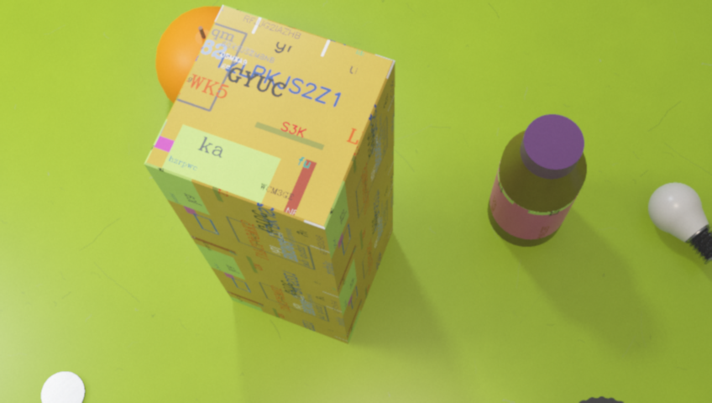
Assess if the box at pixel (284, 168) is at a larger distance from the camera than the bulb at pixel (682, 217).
no
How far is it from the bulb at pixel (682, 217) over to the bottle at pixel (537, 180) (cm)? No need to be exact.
11
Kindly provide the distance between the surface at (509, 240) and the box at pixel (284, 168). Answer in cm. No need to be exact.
24
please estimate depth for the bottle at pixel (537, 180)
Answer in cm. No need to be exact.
48
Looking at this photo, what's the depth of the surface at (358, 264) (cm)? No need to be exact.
46
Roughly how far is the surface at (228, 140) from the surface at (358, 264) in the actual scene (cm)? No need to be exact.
13
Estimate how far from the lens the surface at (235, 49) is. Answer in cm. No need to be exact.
36
